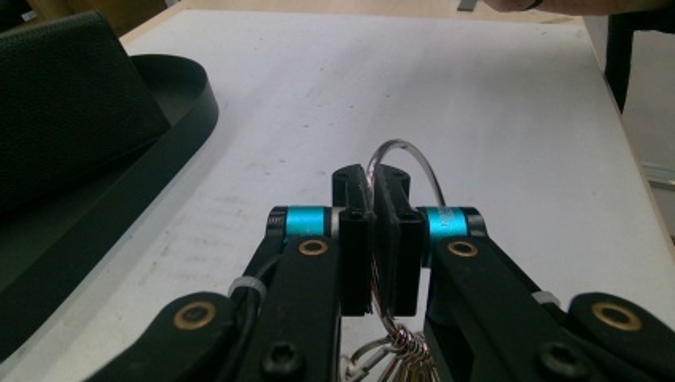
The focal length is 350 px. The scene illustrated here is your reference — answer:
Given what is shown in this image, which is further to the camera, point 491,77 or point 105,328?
point 491,77

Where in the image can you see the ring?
[406,156]

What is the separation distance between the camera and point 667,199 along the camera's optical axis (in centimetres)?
100.6

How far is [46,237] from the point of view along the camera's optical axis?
0.214 metres

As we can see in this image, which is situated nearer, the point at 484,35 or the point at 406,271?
the point at 406,271

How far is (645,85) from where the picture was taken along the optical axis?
1.401 m

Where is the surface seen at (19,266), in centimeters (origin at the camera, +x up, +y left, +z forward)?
(-4.4, 18.7, 20.1)

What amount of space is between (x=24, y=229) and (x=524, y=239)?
0.996ft

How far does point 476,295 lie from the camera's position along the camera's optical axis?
5.7 cm

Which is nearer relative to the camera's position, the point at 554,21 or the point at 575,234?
the point at 575,234

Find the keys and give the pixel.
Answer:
(398, 350)

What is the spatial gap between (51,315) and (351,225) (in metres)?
0.190

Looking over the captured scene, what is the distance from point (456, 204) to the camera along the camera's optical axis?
0.205 metres

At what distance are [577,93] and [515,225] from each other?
15.6 centimetres

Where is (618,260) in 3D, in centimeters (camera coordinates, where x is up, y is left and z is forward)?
(-3.5, -14.1, 17.2)

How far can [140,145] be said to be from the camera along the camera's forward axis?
0.842ft

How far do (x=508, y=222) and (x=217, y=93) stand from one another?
26.6cm

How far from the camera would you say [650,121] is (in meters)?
1.246

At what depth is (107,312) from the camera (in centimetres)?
17.6
